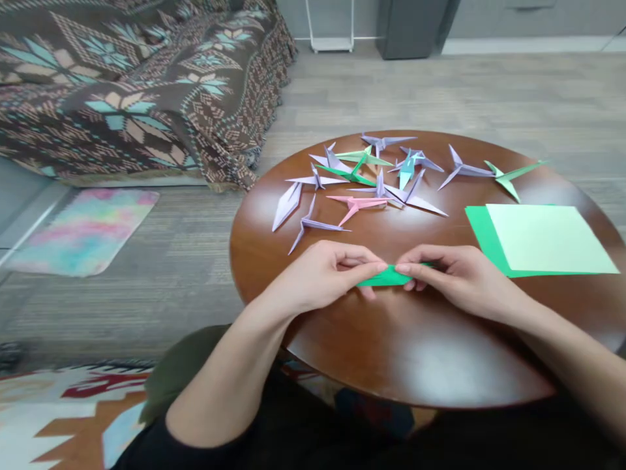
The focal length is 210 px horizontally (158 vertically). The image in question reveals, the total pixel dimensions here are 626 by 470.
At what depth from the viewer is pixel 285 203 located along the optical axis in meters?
0.35

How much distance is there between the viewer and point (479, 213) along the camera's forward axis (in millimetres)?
291

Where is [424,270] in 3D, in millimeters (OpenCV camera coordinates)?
(111, 47, 190)

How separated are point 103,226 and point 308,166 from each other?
1.36 m

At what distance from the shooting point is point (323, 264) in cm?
18.8

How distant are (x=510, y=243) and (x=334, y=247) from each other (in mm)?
270

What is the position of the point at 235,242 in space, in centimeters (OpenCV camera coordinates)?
(-11.4, 1.5, 33.7)

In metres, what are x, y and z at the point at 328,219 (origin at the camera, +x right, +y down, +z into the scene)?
(0.030, -0.036, 0.369)

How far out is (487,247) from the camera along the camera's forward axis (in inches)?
10.27

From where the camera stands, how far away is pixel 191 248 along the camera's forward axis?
1.09 m

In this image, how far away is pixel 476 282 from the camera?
0.16 m

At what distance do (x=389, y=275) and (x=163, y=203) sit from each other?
1.51m

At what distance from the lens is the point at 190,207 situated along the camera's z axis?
4.207 feet

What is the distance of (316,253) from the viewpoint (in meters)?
0.20

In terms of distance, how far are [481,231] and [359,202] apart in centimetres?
19.6

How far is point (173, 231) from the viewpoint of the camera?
3.844 feet
